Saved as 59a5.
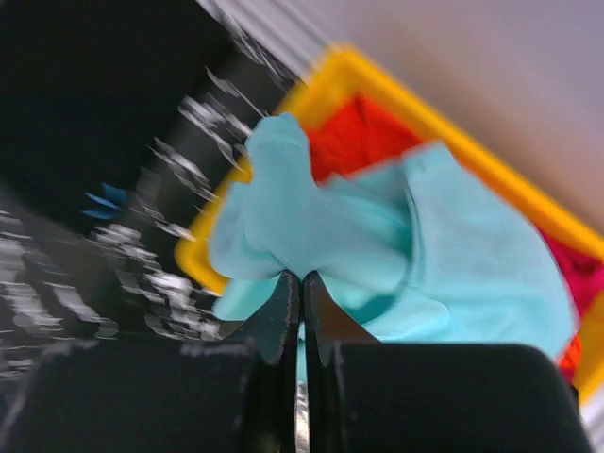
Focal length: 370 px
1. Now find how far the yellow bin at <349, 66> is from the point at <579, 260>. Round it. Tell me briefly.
Just about 11 inches.
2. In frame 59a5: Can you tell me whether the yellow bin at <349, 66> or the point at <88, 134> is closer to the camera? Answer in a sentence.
The yellow bin at <349, 66> is in front.
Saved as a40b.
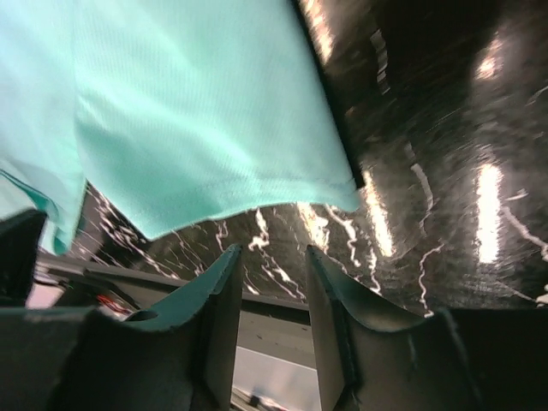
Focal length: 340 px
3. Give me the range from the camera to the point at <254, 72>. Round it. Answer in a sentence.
It's 5 inches away.
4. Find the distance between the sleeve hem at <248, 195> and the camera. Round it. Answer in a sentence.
The sleeve hem at <248, 195> sits about 7 inches away.
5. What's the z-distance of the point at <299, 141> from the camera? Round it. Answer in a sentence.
It's 5 inches away.
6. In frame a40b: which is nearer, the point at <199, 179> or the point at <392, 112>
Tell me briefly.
The point at <392, 112>, by the look of it.
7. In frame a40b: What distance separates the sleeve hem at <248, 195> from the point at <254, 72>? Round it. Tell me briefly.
Around 3 inches, point to point.
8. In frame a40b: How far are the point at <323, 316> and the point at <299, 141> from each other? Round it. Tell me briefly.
3 inches or so.
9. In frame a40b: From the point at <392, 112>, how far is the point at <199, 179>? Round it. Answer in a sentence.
It comes to 4 inches.
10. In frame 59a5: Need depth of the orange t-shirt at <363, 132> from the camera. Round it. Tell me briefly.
About 14 inches from the camera.
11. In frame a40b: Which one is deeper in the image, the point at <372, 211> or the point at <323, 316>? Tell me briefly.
The point at <372, 211>, I'd say.
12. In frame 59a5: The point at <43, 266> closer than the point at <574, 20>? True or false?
False.
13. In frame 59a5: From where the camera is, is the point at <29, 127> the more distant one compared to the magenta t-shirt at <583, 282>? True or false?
True.
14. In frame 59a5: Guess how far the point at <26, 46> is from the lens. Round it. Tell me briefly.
16 inches from the camera.
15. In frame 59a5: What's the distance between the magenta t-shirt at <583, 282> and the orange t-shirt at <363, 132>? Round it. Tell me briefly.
roughly 10 inches
